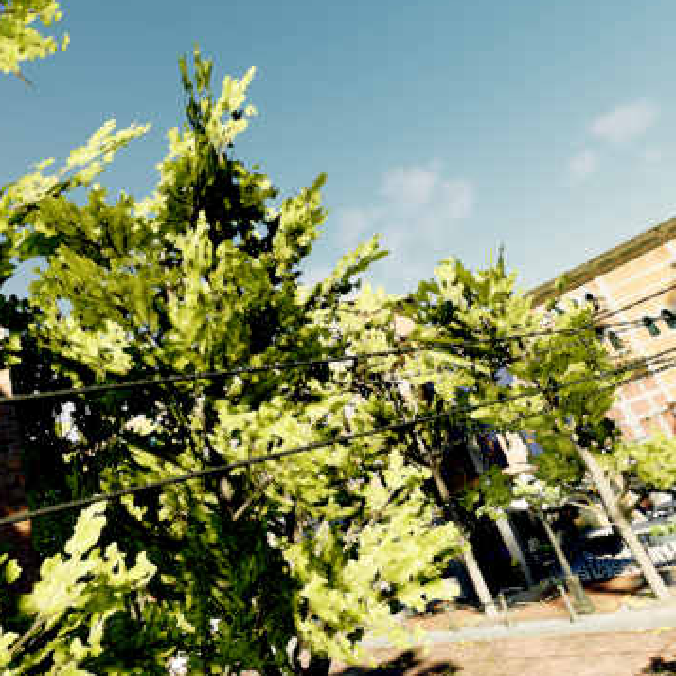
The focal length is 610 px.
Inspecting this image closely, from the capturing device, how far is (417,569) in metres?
8.40

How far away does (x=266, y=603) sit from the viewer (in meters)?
7.49

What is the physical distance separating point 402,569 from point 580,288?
1334 inches

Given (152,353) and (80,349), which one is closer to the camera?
(152,353)

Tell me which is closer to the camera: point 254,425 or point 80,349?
point 254,425

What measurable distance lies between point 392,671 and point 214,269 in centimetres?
1538

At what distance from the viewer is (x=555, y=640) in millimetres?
18111

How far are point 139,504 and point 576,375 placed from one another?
12194 millimetres

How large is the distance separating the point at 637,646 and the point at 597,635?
1667 mm

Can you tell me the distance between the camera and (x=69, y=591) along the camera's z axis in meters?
3.55

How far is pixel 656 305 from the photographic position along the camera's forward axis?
36.5 meters

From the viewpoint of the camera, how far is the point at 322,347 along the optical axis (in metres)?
9.53

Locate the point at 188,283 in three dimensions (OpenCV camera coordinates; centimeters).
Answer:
(-211, -79, 816)

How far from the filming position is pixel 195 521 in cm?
928

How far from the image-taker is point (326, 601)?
23.5ft

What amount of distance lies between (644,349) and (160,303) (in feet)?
115

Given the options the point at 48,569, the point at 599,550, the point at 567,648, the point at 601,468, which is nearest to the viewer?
the point at 48,569

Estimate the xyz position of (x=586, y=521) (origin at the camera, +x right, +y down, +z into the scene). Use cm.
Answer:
(990, 727, 2891)

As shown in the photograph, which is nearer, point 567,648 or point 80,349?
point 80,349

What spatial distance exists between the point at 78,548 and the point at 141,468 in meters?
5.76

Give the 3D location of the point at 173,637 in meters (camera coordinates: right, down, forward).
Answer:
(-1.84, 3.14, 6.84)

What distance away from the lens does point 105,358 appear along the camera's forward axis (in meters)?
8.86

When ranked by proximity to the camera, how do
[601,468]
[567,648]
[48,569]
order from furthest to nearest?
[601,468], [567,648], [48,569]
